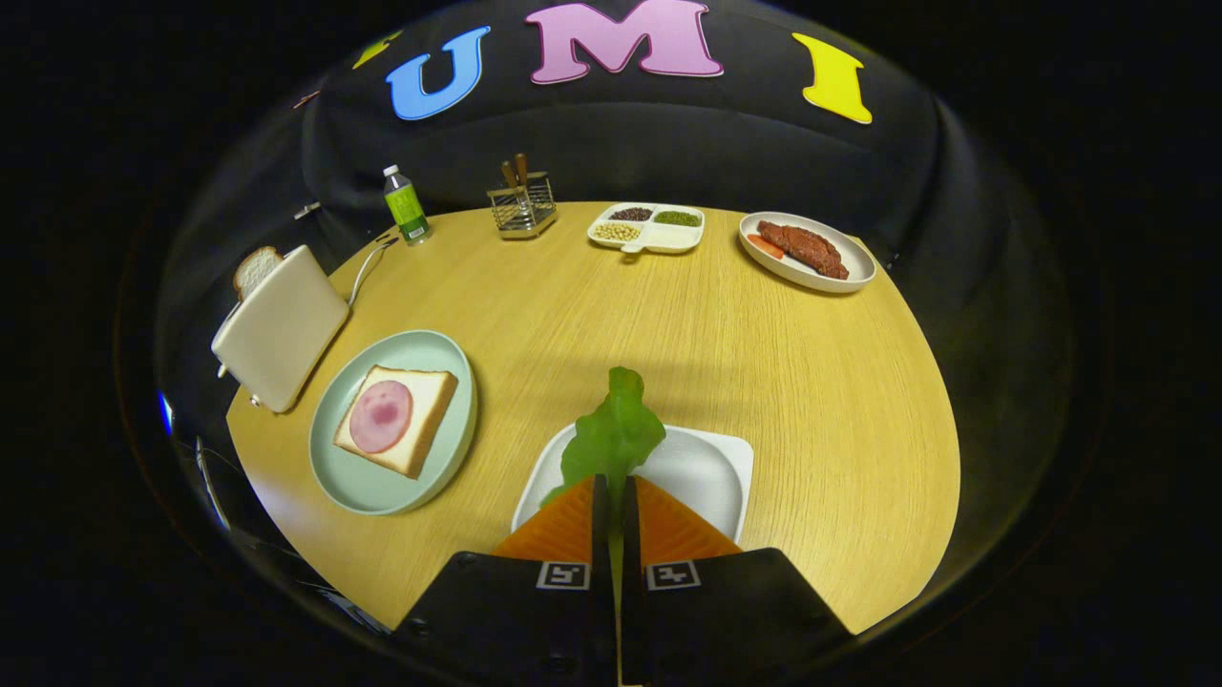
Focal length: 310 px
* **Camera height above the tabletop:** 8.5 inches.
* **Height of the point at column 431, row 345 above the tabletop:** 1.1 inches.
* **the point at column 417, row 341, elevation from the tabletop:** 1.3 inches.
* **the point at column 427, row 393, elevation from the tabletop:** 0.9 inches.
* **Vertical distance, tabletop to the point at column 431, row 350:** 0.9 inches.
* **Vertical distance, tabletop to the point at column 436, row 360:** 0.6 inches.
